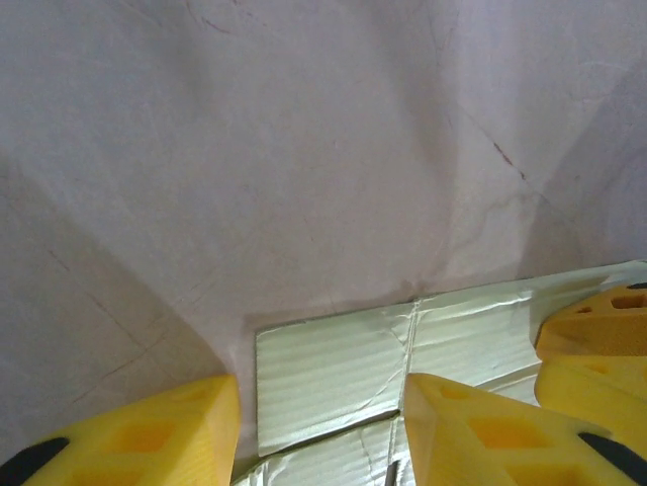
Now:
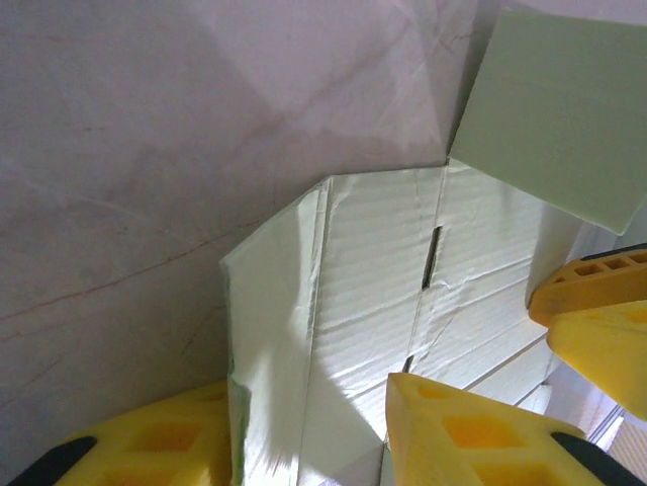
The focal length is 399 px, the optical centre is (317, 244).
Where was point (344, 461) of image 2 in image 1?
out of view
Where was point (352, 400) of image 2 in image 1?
out of view
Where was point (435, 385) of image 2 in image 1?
on the gripper
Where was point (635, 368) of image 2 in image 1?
out of view
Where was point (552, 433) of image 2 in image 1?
on the gripper
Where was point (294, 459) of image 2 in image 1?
out of view
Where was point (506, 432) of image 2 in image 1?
on the gripper
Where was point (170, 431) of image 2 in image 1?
on the gripper
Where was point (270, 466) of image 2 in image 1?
out of view
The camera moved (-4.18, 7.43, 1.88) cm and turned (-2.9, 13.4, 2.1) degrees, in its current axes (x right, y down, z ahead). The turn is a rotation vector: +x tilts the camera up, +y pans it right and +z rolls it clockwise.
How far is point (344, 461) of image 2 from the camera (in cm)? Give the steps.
Match in image 1: out of view, so can't triangulate
Estimated depth ≈ 12.9 cm
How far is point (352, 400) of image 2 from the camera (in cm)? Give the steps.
Match in image 1: out of view, so can't triangulate
Estimated depth ≈ 11.9 cm
